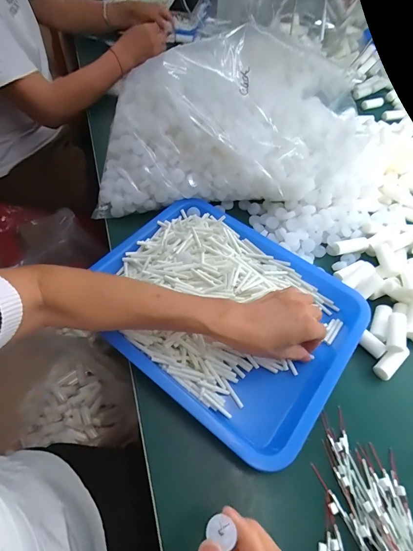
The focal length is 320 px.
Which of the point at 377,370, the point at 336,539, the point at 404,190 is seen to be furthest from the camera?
the point at 404,190

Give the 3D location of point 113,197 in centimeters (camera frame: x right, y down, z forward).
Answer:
(-14.5, -12.2, 49.9)

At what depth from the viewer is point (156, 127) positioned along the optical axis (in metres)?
0.484

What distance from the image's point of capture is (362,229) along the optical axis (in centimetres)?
51.1

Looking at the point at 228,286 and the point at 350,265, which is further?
the point at 350,265

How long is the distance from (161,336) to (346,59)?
2.897ft

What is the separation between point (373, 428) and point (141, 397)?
0.268 meters

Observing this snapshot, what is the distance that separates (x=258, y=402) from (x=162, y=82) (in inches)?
18.67

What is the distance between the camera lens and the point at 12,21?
27.52 inches

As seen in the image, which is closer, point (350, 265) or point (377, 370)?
point (377, 370)

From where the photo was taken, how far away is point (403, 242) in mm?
496

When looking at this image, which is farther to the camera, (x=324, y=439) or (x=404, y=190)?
(x=404, y=190)

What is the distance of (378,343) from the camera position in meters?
0.408

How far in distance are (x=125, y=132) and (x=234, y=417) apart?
16.76 inches

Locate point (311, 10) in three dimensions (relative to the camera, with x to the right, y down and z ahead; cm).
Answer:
(30.0, -75.7, 91.6)

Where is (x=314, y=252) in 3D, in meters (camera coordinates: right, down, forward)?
(0.170, -0.036, 0.504)

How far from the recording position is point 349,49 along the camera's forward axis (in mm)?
848

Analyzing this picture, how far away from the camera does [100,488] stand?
0.519m

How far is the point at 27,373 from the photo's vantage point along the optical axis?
78.2cm

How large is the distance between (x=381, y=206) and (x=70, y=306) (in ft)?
1.657

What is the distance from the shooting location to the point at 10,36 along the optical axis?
552mm

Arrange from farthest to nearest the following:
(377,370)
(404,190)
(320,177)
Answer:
(404,190) > (320,177) > (377,370)

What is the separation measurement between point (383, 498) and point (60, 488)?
0.355 metres
